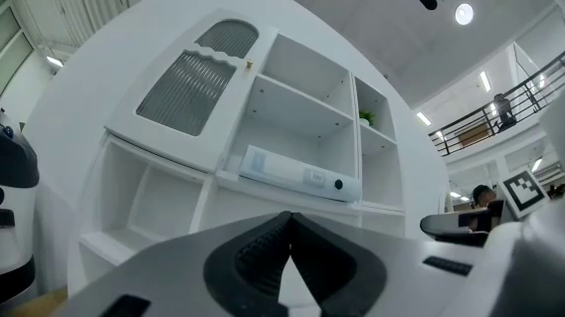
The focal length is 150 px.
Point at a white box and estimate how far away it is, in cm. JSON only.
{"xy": [295, 176], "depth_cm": 32.0}
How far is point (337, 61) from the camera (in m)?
1.189
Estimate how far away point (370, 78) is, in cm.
134.9
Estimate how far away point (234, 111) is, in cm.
35.4
